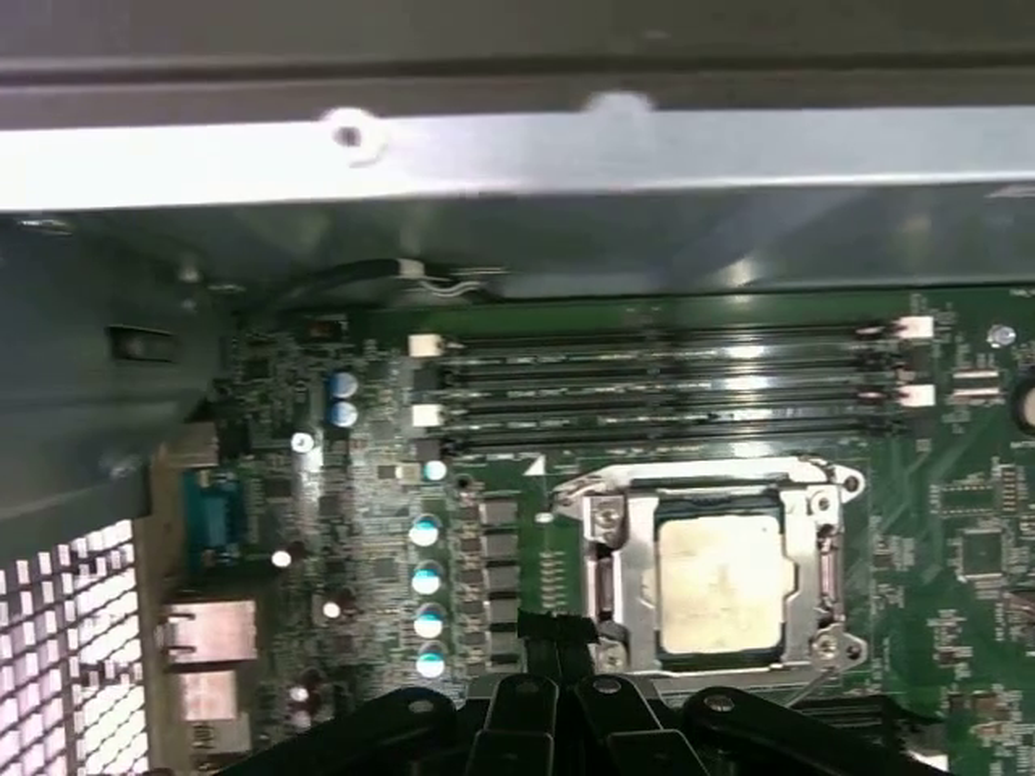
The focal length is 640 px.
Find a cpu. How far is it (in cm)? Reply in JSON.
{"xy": [725, 582], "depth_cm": 20.4}
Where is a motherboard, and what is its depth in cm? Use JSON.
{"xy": [1001, 534], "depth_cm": 21.5}
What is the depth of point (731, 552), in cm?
20.3
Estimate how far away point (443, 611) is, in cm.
20.9
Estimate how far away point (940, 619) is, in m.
0.216
